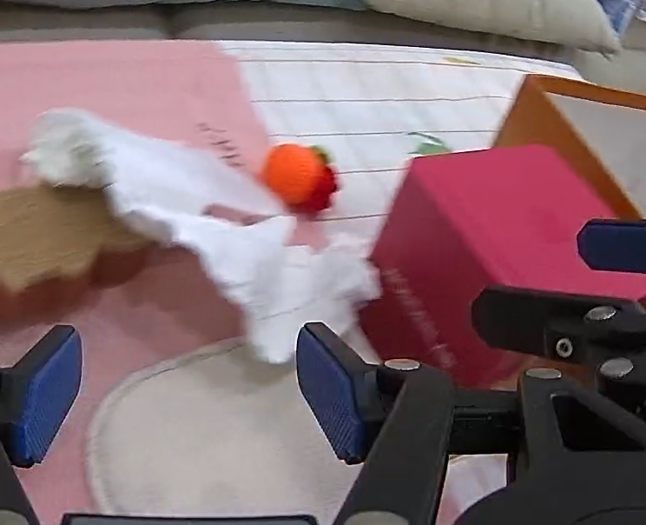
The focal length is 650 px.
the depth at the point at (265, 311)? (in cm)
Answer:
I'd say 30.4 cm.
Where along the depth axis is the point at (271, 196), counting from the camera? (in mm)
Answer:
Maybe 413 mm.
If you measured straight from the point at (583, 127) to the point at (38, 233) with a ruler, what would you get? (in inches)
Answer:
approx 16.9 in
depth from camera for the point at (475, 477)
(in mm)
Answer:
It's 342 mm away.
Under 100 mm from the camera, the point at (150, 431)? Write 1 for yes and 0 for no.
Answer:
0
